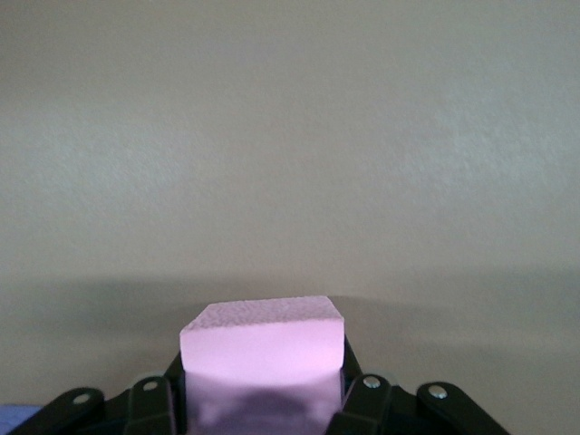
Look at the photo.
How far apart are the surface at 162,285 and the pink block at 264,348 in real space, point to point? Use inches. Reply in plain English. The surface at 162,285 and the pink block at 264,348 sit about 4.5 inches from each other.
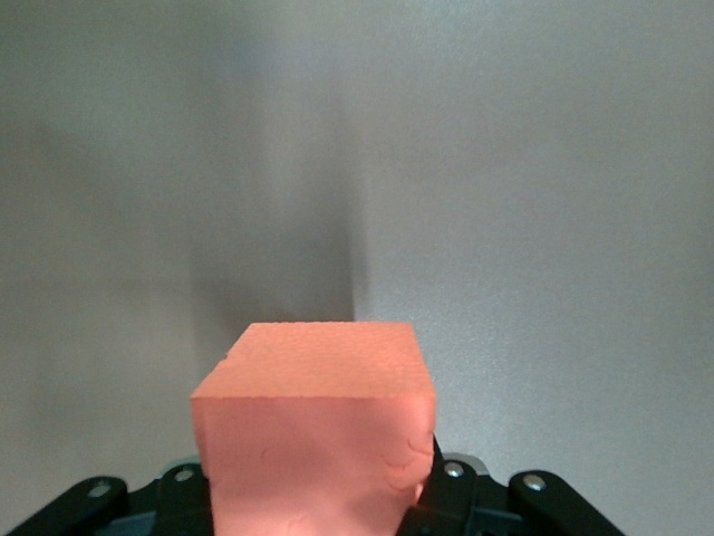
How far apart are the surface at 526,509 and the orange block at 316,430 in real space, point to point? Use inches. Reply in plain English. The surface at 526,509 and the orange block at 316,430 sit about 2.1 inches from each other.
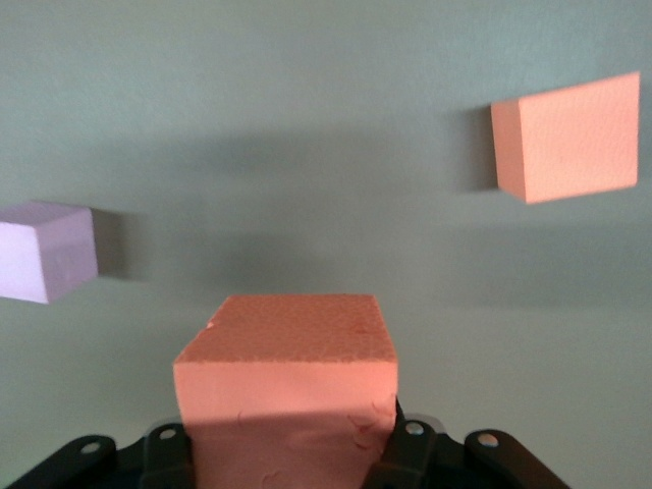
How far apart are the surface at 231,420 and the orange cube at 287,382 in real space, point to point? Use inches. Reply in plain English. The surface at 231,420 and the orange cube at 287,382 sit about 0.8 inches from each other.
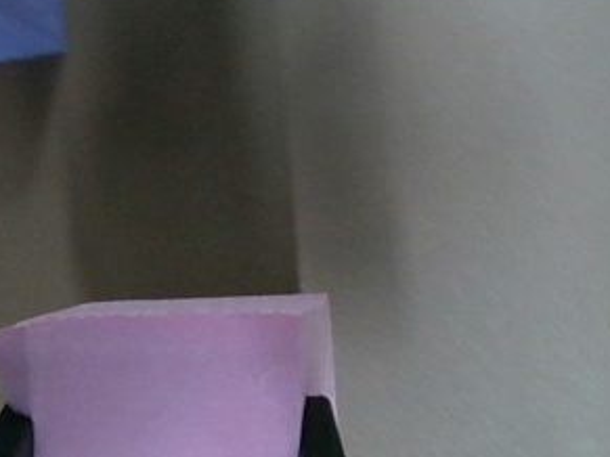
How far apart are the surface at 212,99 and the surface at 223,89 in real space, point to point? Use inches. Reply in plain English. The surface at 212,99 and the surface at 223,89 sit about 0.2 inches from each other.
